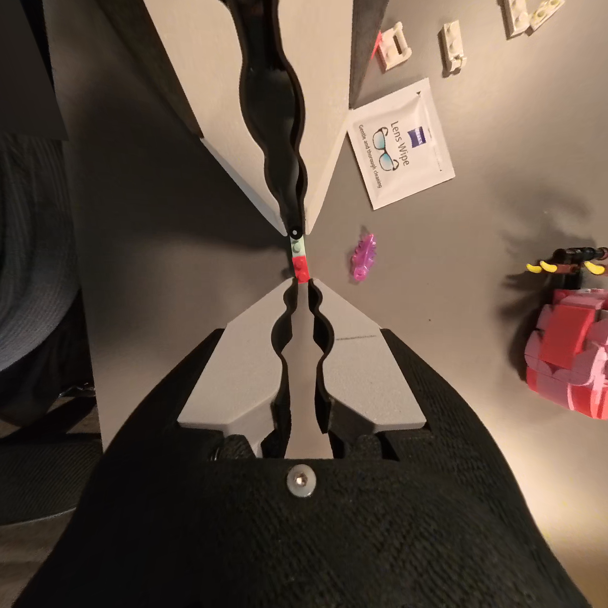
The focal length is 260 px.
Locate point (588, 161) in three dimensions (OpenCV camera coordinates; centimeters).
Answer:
(16.4, -8.2, 14.7)

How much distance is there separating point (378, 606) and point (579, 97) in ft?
0.78

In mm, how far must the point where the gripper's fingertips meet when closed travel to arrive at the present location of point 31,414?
329

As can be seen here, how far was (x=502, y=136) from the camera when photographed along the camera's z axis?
0.15 meters

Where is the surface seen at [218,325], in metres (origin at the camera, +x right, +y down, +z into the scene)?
(-0.056, 0.014, 0.167)

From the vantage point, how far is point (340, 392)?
0.07 meters

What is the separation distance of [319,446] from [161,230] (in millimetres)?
177

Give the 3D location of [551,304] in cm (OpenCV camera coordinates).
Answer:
(15.4, 0.0, 15.9)

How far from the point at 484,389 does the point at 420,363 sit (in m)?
0.13

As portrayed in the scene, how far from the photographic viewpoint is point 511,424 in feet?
0.56

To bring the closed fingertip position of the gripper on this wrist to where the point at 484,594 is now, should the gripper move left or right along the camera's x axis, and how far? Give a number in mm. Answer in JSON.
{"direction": "right", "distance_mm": 27}

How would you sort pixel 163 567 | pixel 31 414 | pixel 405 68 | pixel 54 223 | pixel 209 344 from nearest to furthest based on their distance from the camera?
pixel 163 567 → pixel 209 344 → pixel 405 68 → pixel 54 223 → pixel 31 414

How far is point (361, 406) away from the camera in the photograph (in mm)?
68

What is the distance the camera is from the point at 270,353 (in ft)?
0.28

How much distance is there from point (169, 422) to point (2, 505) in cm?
38.4

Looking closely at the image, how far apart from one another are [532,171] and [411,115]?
3.09 inches

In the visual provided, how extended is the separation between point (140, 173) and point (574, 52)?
25.4 cm

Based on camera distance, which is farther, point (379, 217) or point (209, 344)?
point (379, 217)

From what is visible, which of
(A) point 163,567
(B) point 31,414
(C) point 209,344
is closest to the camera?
(A) point 163,567

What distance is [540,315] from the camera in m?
0.15

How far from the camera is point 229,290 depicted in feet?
0.54

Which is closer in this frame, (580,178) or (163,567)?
(163,567)

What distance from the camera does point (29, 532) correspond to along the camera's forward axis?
99.3cm

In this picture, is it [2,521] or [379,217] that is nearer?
[379,217]

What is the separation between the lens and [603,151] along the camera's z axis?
0.15 metres

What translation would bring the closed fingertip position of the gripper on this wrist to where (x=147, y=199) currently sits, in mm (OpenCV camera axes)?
(-96, -51, 3)

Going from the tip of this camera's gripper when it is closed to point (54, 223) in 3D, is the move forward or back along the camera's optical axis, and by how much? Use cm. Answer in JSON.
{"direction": "forward", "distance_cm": 5.7}
